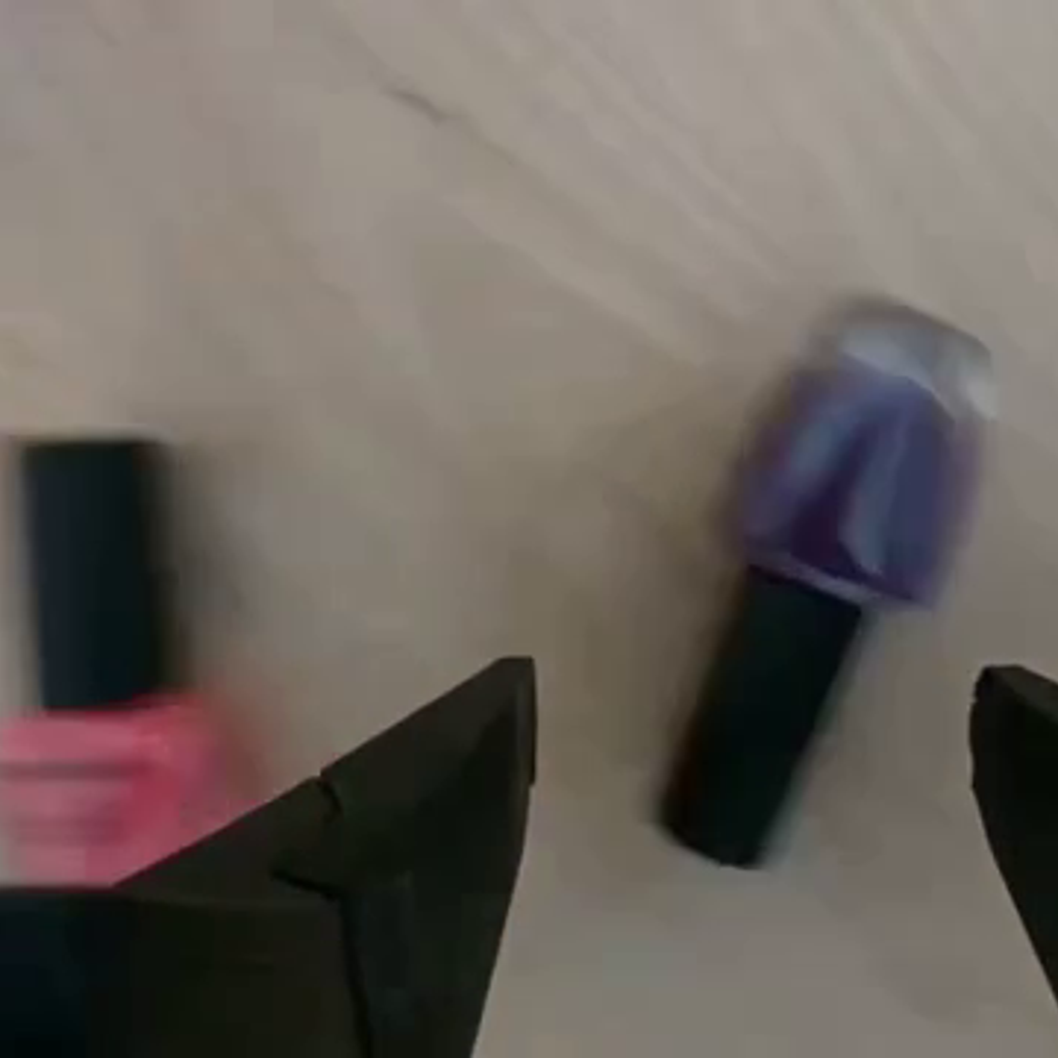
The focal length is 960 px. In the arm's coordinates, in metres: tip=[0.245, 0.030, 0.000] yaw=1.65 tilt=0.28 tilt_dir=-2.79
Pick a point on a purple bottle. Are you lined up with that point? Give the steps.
Purple bottle: at (812, 601)
Where the gripper would land: (745, 695)
Error right in the image ≈ 0.007 m
Error up in the image ≈ 0.010 m
Image right, in the arm's axes = (cos(yaw), sin(yaw)) = (cos(1.65), sin(1.65)) = (-0.079, 0.997)
Image up, in the arm's axes = (-sin(yaw), cos(yaw)) = (-0.997, -0.079)
Move = error right * image right + error up * image up = 0.007 * (-0.079, 0.997) + 0.010 * (-0.997, -0.079) = (-0.011, 0.006) m
Target = tip + move = (0.245, 0.030) + (-0.011, 0.006) = (0.234, 0.036) m
Length of the move = sqrt((-0.011)^2 + 0.006^2) = 0.013 m
Lined up (within 0.02 m)? 0.013 < 0.02, so yes
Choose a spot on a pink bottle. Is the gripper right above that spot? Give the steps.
Pink bottle: at (83, 692)
Where the gripper would land: (745, 695)
Error right in the image ≈ -0.073 m
Error up in the image ≈ 0.001 m
Image right, in the arm's axes = (cos(yaw), sin(yaw)) = (cos(1.65), sin(1.65)) = (-0.079, 0.997)
Image up, in the arm's axes = (-sin(yaw), cos(yaw)) = (-0.997, -0.079)
Move = error right * image right + error up * image up = -0.073 * (-0.079, 0.997) + 0.001 * (-0.997, -0.079) = (0.005, -0.073) m
Target = tip + move = (0.245, 0.030) + (0.005, -0.073) = (0.250, -0.043) m
Length of the move = sqrt(0.005^2 + (-0.073)^2) = 0.073 m
Lined up (within 0.02 m)? 0.073 >= 0.02, so no
